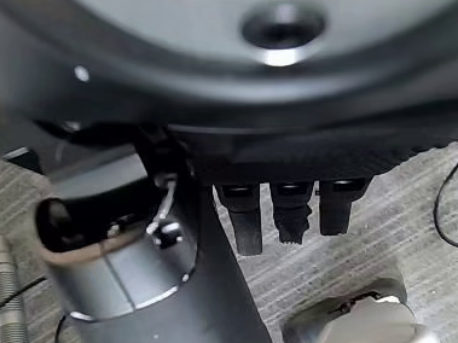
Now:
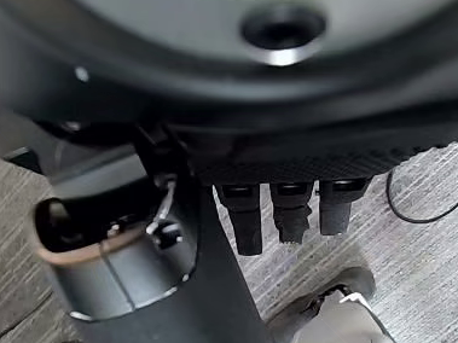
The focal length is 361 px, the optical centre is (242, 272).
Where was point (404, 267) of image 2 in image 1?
[437, 287]
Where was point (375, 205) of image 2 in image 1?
[420, 223]
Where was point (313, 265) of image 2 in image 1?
[348, 269]
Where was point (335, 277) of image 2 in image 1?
[368, 284]
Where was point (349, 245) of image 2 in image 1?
[387, 257]
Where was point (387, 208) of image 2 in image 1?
[431, 227]
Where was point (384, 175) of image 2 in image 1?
[435, 195]
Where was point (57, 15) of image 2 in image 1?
on the gripper
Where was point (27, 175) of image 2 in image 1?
hidden
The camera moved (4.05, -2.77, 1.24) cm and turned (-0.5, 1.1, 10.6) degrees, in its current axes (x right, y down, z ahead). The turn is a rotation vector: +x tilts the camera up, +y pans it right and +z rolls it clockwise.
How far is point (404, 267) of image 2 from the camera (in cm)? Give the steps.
Same point in image 1: (437, 287)
Lens distortion: small
Without the rotation = (437, 287) rotated by (0.5, -1.1, -10.6) degrees = (427, 249)
Disparity in x = 427 - 404 = 23 px
Pixels from centre = 427 - 242 = 185 px
Depth = (focal length · move right - pixels from centre · move ahead) / disparity = (361 · 4.05 - 185 · 1.24) / 23 = (1462.05 - 229.4) / 23 = 1232.65 / 23 = 53.6 cm
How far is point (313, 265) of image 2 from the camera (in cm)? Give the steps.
Same point in image 1: (348, 269)
Lens distortion: small
Without the rotation = (348, 269) rotated by (0.5, -1.1, -10.6) degrees = (338, 247)
Disparity in x = 338 - 313 = 25 px
Pixels from centre = 338 - 242 = 96 px
Depth = (focal length · move right - pixels from centre · move ahead) / disparity = (361 · 4.05 - 96 · 1.24) / 25 = (1462.05 - 119.04) / 25 = 1343.01 / 25 = 53.7 cm
